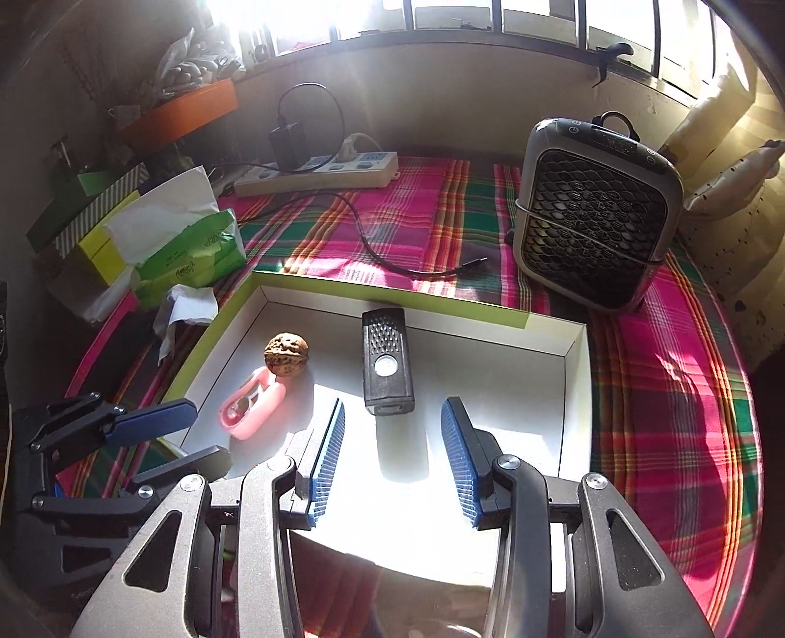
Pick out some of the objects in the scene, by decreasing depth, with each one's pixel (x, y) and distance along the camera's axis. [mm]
black power adapter: [291, 151], 356 mm
white power strip: [373, 170], 340 mm
green tissue pack: [211, 248], 252 mm
white plastic bag: [141, 228], 218 mm
shallow white box: [522, 378], 175 mm
pink plastic clip: [248, 408], 166 mm
black rectangular device: [388, 385], 160 mm
black portable heater: [599, 209], 145 mm

